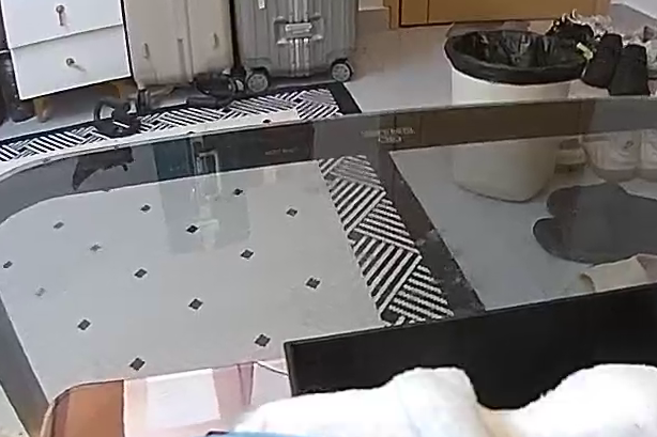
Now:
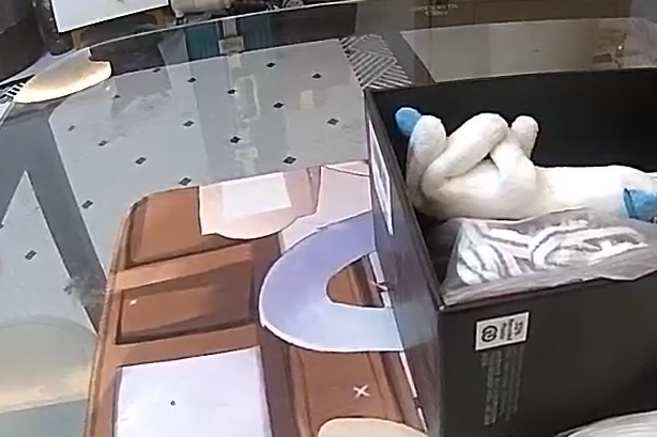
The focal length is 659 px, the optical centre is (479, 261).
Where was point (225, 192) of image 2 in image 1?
[150, 392]
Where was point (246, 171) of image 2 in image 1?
[174, 361]
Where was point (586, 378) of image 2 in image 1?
out of view
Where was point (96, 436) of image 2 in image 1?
out of view
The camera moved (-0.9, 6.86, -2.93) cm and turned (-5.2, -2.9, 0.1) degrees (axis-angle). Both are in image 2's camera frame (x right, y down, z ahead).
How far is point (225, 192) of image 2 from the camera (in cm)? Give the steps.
In image 1: (150, 392)
Lens distortion: too large to triangulate
Depth ≈ 30.6 cm
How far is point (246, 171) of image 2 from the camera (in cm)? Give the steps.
In image 1: (174, 361)
Lens distortion: too large to triangulate
Depth ≈ 32.9 cm
